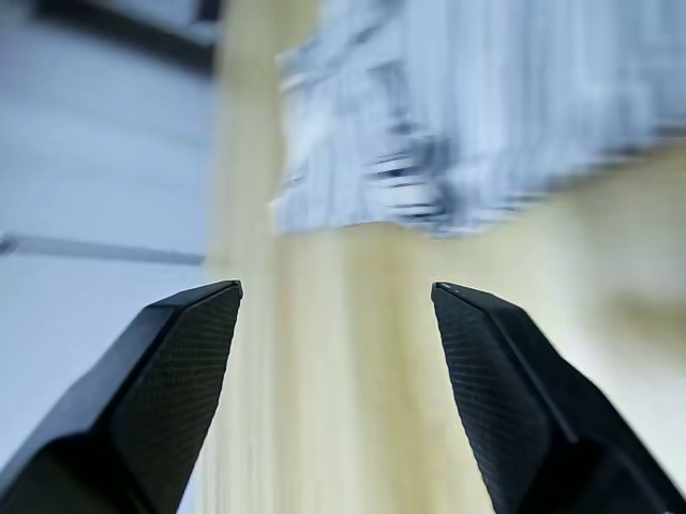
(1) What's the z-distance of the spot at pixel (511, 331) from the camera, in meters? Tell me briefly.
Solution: Measured from the camera, the spot at pixel (511, 331) is 0.064 m away.
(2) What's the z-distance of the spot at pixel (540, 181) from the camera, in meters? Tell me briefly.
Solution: Measured from the camera, the spot at pixel (540, 181) is 0.114 m away.
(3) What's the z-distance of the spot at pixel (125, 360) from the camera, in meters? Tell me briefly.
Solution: Measured from the camera, the spot at pixel (125, 360) is 0.058 m away.
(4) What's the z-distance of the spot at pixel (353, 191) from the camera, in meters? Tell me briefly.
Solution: Measured from the camera, the spot at pixel (353, 191) is 0.225 m away.
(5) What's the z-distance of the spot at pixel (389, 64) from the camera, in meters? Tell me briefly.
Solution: Measured from the camera, the spot at pixel (389, 64) is 0.196 m away.
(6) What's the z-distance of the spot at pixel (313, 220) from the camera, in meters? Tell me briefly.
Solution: Measured from the camera, the spot at pixel (313, 220) is 0.277 m away.
